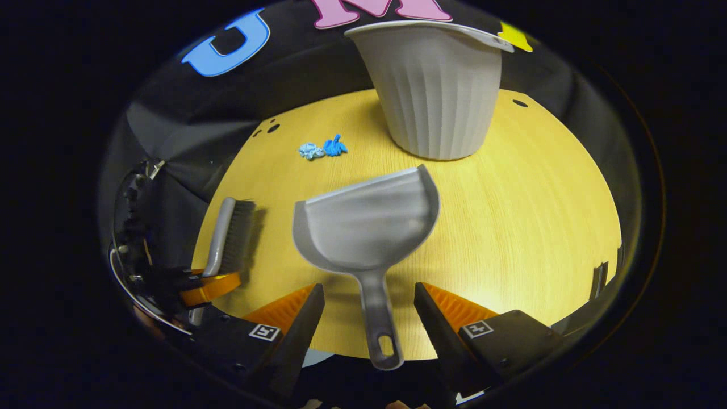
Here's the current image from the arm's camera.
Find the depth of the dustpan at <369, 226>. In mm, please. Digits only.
234
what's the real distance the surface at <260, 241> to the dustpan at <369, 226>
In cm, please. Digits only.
20
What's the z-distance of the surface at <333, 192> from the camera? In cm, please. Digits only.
27
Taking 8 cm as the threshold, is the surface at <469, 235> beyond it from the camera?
Yes.
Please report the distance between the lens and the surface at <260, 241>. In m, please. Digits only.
0.28
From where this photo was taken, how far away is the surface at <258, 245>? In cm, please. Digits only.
28
